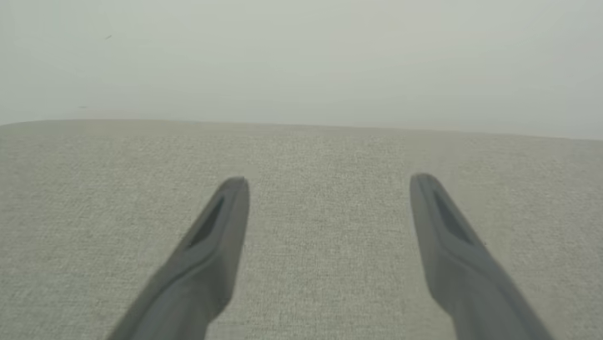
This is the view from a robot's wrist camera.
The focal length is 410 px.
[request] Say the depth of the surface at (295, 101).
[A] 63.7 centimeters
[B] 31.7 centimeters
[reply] [A]
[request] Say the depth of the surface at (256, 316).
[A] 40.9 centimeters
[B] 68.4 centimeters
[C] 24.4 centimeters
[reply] [C]
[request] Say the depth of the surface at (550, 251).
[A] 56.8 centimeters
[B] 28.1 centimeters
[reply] [B]
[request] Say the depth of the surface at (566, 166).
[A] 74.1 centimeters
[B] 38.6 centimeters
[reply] [B]
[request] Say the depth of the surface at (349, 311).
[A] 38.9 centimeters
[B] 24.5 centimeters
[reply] [B]
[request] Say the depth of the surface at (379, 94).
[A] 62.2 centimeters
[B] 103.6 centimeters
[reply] [A]
